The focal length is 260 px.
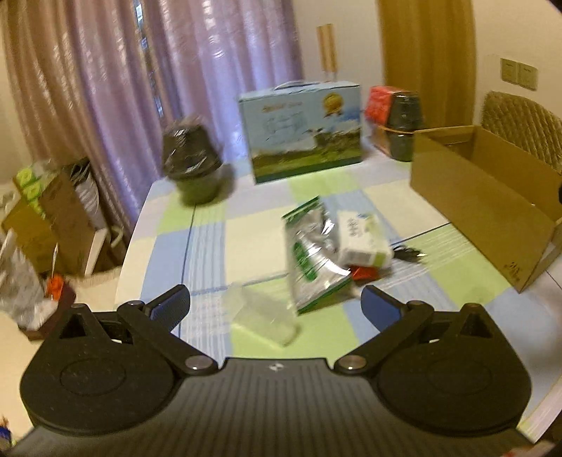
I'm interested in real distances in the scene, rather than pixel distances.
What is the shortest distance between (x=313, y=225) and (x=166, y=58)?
1.33 m

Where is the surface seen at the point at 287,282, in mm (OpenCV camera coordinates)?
(15, 85, 374)

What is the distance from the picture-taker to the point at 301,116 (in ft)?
1.77

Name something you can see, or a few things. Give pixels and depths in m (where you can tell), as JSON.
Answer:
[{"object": "crinkly silver-and-green foil pouch", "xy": [313, 252], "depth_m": 0.354}, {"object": "table", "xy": [210, 246], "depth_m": 0.459}, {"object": "clear plastic case", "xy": [262, 314]}, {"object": "white paper box", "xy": [361, 243], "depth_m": 0.342}, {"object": "open cardboard box", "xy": [484, 211], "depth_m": 0.317}, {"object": "red scrap", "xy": [365, 272], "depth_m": 0.345}]

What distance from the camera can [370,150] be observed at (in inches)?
27.38

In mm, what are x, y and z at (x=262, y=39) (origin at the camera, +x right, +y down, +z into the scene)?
(-77, -1015, 1188)

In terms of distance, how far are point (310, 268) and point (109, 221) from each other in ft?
5.25

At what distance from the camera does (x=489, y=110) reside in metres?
0.69

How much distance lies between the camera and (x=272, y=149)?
571 millimetres

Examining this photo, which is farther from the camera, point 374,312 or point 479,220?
point 479,220

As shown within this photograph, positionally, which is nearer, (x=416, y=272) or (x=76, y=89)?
(x=416, y=272)

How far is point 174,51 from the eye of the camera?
1.12 metres

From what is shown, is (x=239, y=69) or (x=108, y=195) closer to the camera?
(x=239, y=69)

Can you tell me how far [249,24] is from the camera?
1132 millimetres

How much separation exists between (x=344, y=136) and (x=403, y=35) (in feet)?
1.53

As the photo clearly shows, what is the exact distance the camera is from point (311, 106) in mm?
529

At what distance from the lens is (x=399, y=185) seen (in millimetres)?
537

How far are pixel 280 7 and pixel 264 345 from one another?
1560mm
